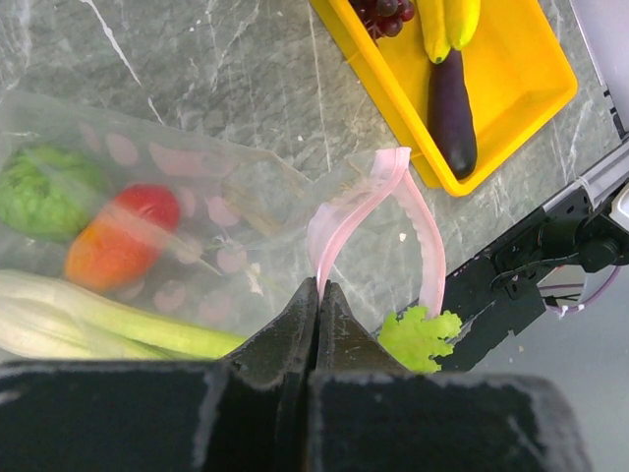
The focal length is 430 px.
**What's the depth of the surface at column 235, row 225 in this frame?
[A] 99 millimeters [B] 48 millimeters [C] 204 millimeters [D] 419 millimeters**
[D] 419 millimeters

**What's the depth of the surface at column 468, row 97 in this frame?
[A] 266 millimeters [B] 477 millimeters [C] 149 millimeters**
[B] 477 millimeters

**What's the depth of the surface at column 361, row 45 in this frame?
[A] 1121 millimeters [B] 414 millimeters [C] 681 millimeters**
[B] 414 millimeters

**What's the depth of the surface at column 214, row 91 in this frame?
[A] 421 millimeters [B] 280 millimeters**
[A] 421 millimeters

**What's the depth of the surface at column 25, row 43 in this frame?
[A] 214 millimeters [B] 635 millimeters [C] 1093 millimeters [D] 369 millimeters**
[D] 369 millimeters

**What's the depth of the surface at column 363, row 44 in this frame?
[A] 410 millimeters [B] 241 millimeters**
[A] 410 millimeters

